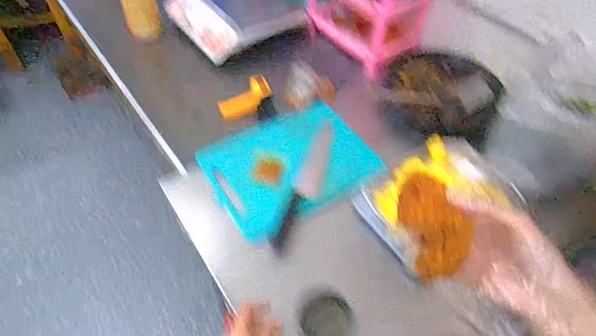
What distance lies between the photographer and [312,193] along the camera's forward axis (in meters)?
0.741

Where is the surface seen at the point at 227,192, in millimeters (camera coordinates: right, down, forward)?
(-139, 48, 743)

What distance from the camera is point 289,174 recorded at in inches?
30.21

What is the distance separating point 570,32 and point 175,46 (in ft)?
3.171

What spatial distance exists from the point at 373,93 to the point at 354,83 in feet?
0.235

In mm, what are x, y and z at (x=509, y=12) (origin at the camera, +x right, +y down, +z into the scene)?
(452, -333, 812)

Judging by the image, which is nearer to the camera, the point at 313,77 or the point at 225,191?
the point at 225,191

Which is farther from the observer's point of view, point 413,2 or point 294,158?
point 413,2

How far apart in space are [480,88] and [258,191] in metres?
0.548

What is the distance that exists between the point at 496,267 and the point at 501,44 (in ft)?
2.316

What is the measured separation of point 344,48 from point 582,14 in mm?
525

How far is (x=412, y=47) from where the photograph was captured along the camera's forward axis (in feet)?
3.374

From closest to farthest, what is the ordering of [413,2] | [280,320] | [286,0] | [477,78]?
[280,320], [477,78], [413,2], [286,0]

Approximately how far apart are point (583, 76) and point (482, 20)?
24.9 centimetres

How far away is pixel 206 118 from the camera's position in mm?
1167

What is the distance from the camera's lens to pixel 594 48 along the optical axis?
0.709 m

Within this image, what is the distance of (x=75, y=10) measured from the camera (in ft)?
3.483

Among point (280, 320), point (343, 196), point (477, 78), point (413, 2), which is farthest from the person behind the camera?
point (413, 2)

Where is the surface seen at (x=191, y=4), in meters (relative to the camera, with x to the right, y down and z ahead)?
(-0.306, -0.468, 1.091)

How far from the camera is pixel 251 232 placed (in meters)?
0.701

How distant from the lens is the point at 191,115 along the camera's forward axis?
1.160m

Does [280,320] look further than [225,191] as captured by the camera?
No

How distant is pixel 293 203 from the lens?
73.4cm
